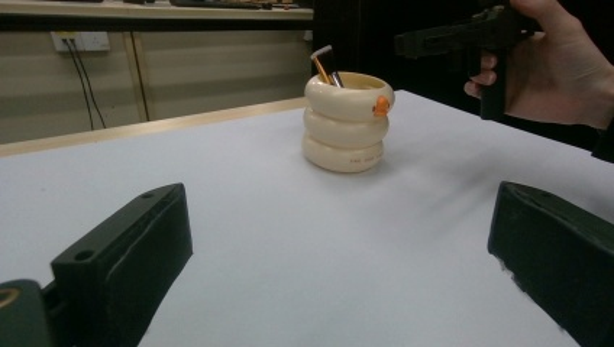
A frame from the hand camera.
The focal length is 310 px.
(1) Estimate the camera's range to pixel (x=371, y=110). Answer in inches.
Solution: About 12.7 inches.
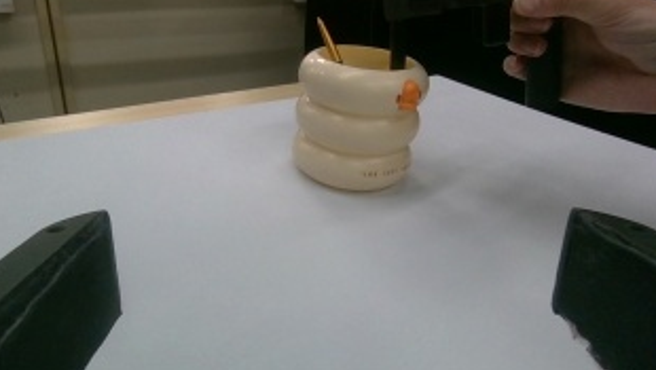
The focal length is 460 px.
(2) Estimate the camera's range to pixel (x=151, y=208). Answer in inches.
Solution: About 12.4 inches.
